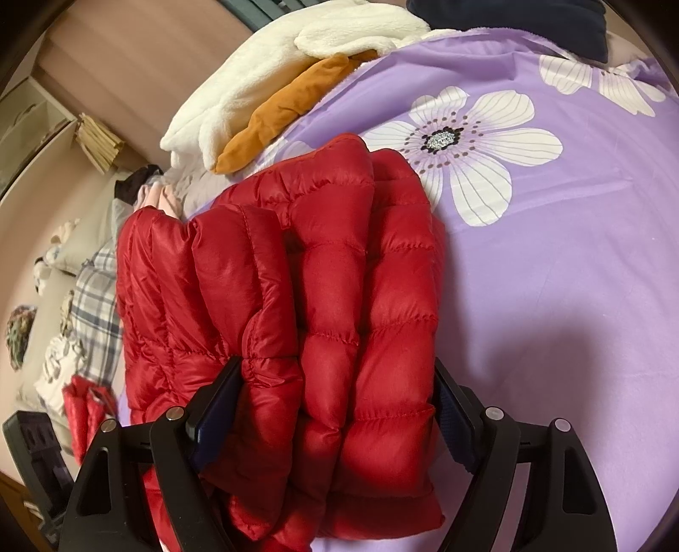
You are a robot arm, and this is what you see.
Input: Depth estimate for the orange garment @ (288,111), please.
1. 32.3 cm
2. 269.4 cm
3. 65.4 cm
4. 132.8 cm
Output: 1
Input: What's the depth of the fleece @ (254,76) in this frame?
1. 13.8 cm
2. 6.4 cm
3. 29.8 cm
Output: 3
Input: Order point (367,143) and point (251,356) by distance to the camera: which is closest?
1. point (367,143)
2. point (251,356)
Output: 2
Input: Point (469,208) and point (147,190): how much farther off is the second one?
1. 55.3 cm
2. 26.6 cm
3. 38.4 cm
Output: 3
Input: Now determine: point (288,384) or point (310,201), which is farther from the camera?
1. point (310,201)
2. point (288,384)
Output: 1
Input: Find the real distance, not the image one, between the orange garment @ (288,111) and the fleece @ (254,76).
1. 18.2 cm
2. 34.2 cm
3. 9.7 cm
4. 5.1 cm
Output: 3
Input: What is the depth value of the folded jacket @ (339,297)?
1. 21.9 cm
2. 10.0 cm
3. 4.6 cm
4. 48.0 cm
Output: 2
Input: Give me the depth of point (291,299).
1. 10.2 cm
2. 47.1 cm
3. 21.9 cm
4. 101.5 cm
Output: 1
